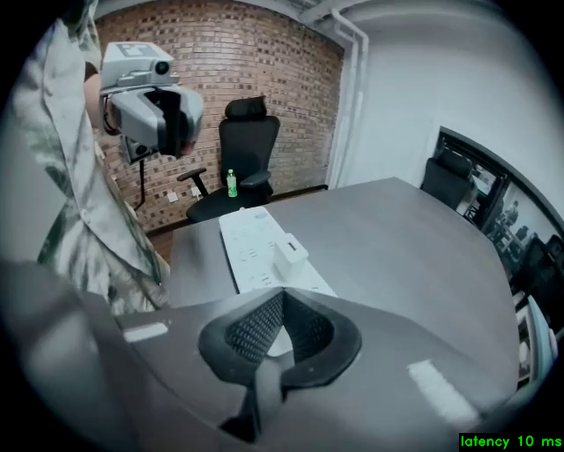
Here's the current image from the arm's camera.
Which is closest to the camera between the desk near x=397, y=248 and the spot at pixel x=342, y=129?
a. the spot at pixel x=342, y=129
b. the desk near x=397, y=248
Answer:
b
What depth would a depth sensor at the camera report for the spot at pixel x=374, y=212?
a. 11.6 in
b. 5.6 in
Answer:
a
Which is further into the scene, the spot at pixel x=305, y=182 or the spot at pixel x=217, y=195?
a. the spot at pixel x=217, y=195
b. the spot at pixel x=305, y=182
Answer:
b
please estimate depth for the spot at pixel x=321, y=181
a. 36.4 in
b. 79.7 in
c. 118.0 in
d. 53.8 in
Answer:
b
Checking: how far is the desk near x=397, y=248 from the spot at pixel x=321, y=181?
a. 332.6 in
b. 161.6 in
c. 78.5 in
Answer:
c
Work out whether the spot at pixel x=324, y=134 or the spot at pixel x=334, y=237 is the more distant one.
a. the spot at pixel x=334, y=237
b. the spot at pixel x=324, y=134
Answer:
b
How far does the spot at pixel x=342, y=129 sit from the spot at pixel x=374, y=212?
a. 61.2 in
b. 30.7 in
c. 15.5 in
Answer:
a
